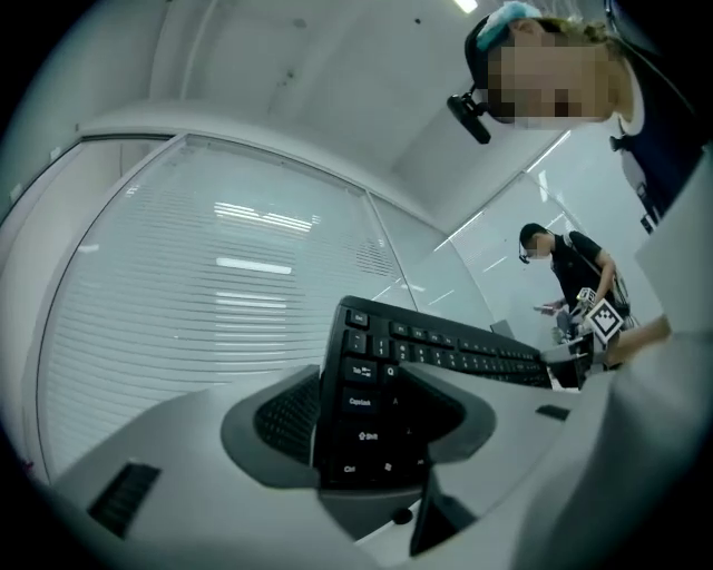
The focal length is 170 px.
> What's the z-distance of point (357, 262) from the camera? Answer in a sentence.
Relative to the camera, point (357, 262) sits at a depth of 69.7 centimeters.
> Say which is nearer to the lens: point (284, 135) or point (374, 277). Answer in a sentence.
Looking at point (284, 135) and point (374, 277), what sits nearer the lens is point (374, 277).
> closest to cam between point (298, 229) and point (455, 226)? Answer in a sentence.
Measured from the camera, the closer of point (298, 229) and point (455, 226) is point (298, 229).
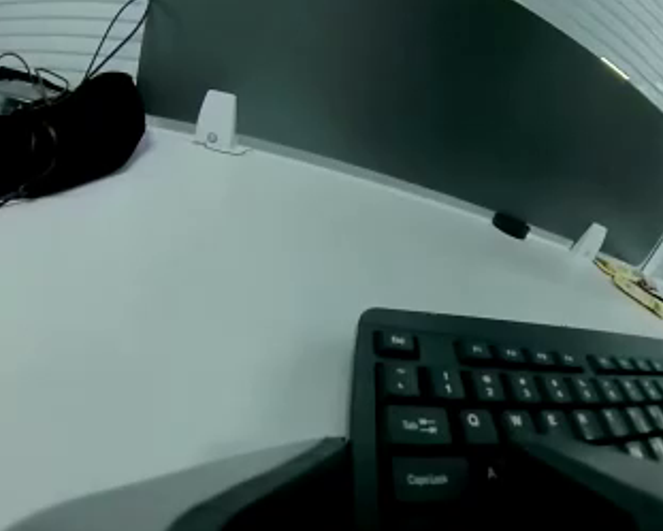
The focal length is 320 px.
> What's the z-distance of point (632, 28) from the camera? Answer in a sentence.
Relative to the camera, point (632, 28) sits at a depth of 25.0 centimeters.
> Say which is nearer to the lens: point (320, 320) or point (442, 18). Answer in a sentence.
Looking at point (320, 320) and point (442, 18), what sits nearer the lens is point (320, 320).
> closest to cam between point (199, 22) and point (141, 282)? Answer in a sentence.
Measured from the camera, the closer of point (199, 22) and point (141, 282) is point (141, 282).
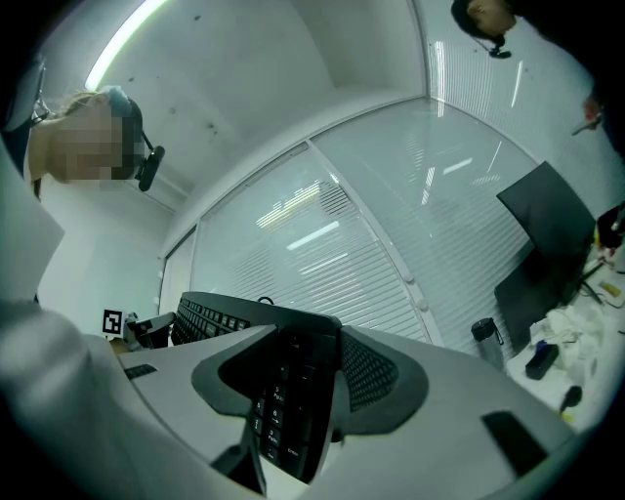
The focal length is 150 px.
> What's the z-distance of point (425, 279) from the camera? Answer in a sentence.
Relative to the camera, point (425, 279) sits at a depth of 38.9 centimeters.
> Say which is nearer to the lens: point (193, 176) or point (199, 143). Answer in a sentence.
Looking at point (193, 176) and point (199, 143), what sits nearer the lens is point (199, 143).
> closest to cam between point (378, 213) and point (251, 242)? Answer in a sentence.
Measured from the camera, the closer of point (378, 213) and point (251, 242) is point (378, 213).
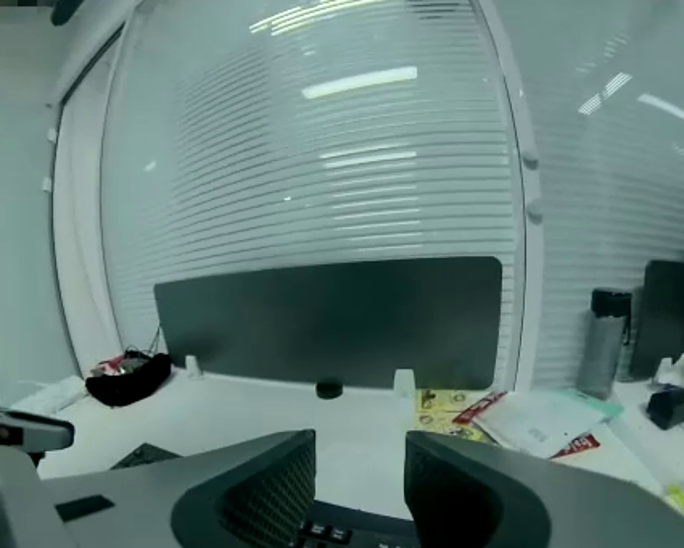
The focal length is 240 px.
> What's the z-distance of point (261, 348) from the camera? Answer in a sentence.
Relative to the camera, point (261, 348) sits at a depth of 48.1 centimeters.
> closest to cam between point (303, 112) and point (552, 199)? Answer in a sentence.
Measured from the camera, the closer of point (303, 112) and point (552, 199) is point (552, 199).
